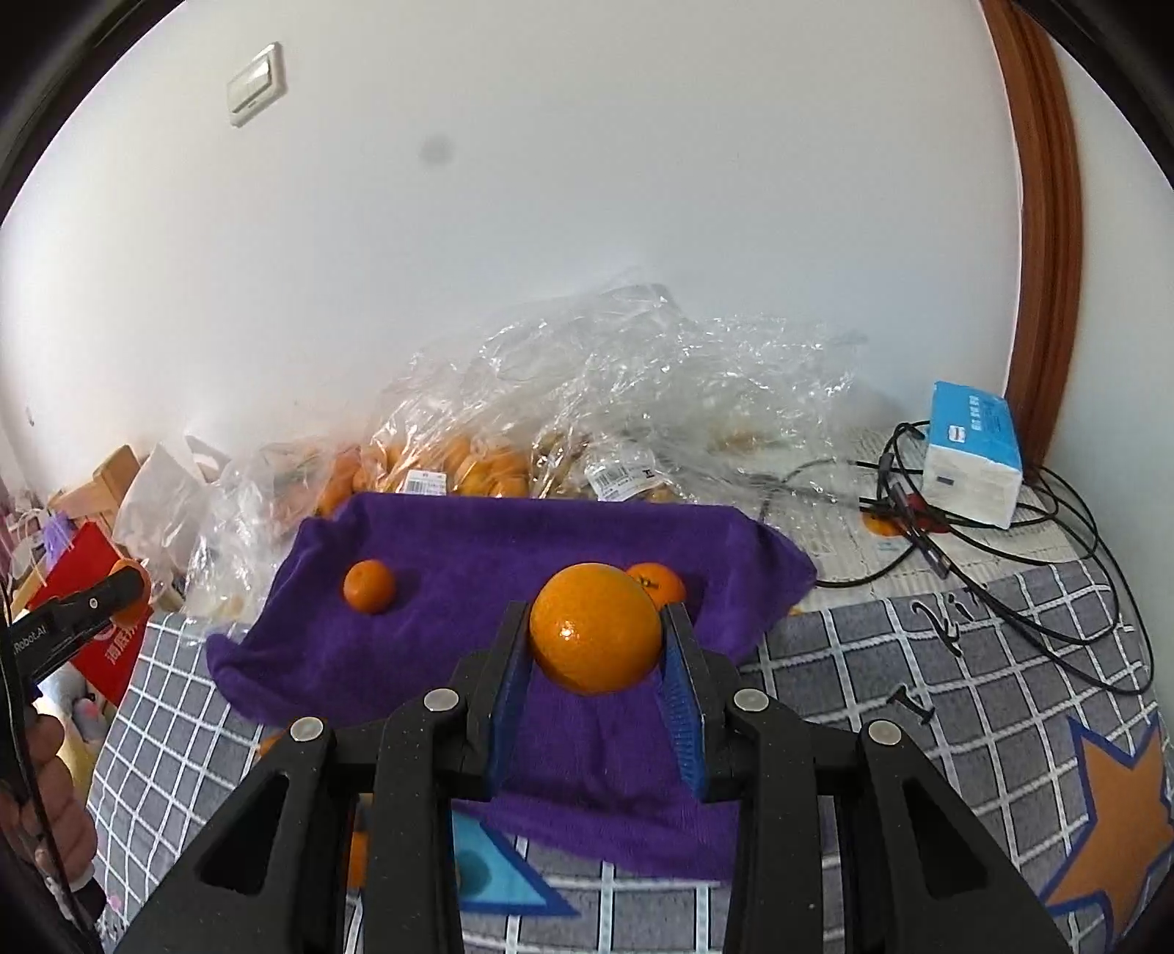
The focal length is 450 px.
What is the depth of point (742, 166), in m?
0.289
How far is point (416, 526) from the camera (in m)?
0.356
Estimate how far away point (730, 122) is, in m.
0.266
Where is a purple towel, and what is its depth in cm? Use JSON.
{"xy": [593, 783], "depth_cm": 18.9}
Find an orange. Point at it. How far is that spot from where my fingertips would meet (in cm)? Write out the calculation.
Where the fingertips would meet: at (599, 624), depth ≈ 12.9 cm
Orange: at (593, 621), depth ≈ 10.1 cm
Ahead = object depth - fingertip depth = 10.1 - 12.9 = -2.8 cm
Right of the fingertips ≈ -0.2 cm
Down from the fingertips ≈ -0.9 cm
Straight-line distance = sqrt(ahead^2 + right^2 + down^2) = sqrt((-2.8)^2 + (-0.2)^2 + (-0.9)^2) = 2.9 cm
